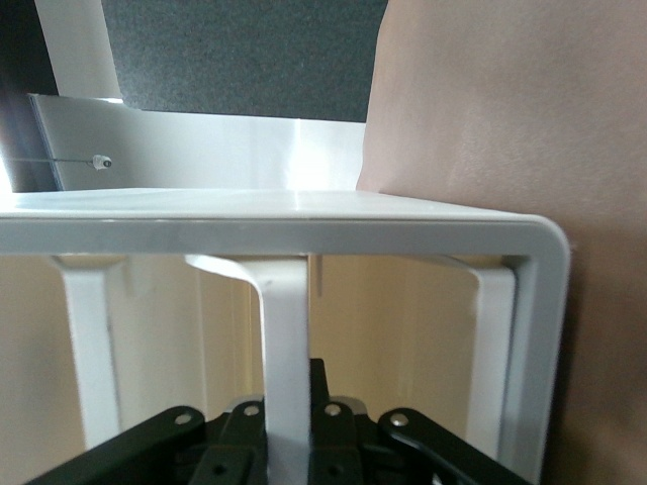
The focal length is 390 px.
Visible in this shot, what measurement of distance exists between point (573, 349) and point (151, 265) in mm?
156

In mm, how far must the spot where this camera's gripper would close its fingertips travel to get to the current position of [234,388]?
41

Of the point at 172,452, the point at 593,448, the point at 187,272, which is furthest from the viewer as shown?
the point at 187,272

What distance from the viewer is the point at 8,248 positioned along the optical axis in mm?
114

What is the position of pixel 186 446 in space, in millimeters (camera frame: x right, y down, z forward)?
(-38, 54, 105)

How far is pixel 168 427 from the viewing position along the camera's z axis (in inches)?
4.22

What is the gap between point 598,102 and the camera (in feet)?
0.416

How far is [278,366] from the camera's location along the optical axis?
0.110 m

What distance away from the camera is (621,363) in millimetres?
114

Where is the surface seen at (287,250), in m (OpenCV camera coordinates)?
(-0.012, 0.001, 0.116)

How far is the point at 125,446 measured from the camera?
0.327 ft

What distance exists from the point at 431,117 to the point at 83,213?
242mm

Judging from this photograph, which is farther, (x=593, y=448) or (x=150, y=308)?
(x=150, y=308)

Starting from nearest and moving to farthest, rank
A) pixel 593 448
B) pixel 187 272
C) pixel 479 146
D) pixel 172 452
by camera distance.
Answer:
pixel 172 452 → pixel 593 448 → pixel 187 272 → pixel 479 146

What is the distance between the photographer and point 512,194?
176mm

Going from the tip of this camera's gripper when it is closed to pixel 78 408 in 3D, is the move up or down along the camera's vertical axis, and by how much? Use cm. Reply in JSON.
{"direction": "down", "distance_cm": 1.9}

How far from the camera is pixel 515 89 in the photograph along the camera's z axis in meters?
0.176

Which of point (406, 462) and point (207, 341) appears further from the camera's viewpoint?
point (207, 341)

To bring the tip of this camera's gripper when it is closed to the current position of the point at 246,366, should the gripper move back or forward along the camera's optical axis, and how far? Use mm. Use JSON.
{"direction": "forward", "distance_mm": 26}

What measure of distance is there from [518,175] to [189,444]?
0.533 ft

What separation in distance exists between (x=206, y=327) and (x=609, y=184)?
164mm

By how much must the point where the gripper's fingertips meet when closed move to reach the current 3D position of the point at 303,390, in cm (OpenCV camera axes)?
(0.4, -2.2, -5.5)

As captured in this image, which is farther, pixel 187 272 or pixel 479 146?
pixel 479 146

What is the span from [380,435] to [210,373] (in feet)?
0.328

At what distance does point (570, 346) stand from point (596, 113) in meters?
0.079

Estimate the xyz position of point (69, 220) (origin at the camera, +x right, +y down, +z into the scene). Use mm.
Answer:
(-75, -8, 113)

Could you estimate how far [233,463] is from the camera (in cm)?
8.8
